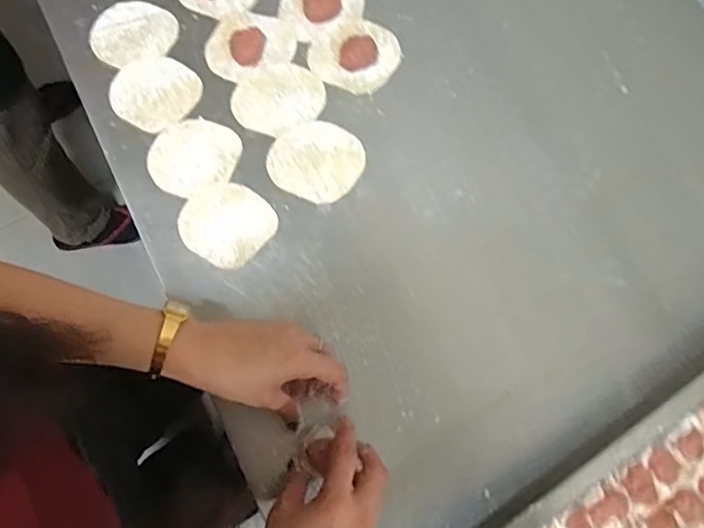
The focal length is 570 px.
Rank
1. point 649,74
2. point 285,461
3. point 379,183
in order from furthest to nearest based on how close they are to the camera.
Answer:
point 649,74, point 379,183, point 285,461

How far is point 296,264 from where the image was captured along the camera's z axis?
0.519 metres

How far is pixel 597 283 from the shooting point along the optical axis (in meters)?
0.547

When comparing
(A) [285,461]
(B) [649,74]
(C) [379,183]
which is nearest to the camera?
(A) [285,461]

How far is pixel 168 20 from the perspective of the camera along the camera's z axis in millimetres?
555

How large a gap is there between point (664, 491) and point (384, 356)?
9.03 inches

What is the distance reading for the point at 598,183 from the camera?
1.870 ft

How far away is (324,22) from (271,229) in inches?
8.79

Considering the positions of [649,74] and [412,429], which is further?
[649,74]

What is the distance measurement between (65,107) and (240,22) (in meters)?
1.009

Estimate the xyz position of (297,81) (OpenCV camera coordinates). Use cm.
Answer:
(-5.5, -18.3, 56.0)

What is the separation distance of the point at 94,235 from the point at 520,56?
3.190ft

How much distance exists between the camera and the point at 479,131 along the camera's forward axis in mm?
569

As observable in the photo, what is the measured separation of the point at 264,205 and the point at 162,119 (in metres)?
0.134

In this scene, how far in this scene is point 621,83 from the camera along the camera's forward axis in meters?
0.600

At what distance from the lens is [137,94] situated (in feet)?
1.753

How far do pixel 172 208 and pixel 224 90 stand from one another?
0.130m

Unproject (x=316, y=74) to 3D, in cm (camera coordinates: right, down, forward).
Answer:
(-3.8, -18.9, 56.3)

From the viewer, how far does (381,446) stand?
50.0cm

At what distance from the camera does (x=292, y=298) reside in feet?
1.683

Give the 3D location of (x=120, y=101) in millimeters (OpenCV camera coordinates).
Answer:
(-228, -162, 530)

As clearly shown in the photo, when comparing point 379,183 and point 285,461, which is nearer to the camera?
point 285,461
